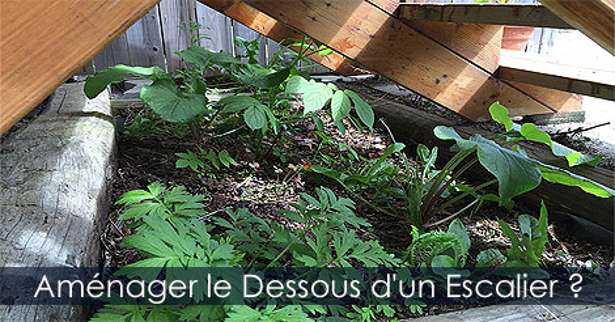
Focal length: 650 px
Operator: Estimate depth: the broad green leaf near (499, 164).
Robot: About 135 cm
